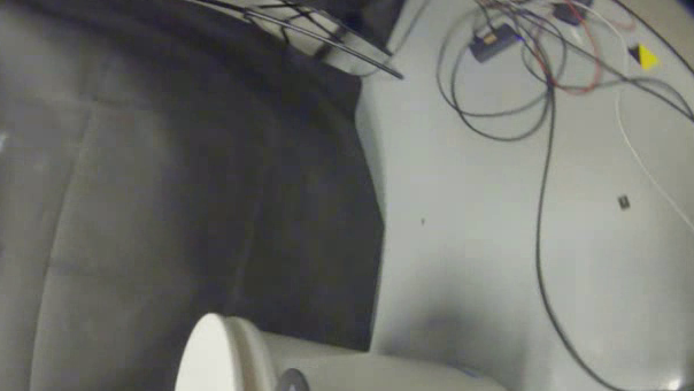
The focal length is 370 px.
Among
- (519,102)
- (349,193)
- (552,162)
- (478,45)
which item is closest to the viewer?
(552,162)

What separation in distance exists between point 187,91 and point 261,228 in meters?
0.332

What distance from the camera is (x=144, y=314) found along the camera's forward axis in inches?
19.29

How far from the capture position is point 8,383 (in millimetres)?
340

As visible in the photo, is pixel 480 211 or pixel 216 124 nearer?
pixel 480 211

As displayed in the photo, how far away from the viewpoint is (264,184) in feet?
2.124

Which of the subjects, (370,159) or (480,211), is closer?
(480,211)

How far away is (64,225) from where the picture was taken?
1.532 ft

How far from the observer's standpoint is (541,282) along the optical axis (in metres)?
0.374

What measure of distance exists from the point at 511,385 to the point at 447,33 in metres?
0.739

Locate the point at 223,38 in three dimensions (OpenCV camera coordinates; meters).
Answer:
(-0.245, -0.427, 0.744)

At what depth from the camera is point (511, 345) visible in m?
0.372

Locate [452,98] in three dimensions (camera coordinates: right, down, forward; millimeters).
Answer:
(201, -212, 647)

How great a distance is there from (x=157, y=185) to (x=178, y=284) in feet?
0.631

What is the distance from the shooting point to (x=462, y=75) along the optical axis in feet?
2.087

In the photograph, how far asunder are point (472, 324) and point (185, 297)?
0.438 meters

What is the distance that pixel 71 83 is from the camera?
0.528 metres

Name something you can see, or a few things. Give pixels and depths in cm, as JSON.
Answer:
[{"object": "pale grey floor", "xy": [486, 232], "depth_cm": 48.4}]
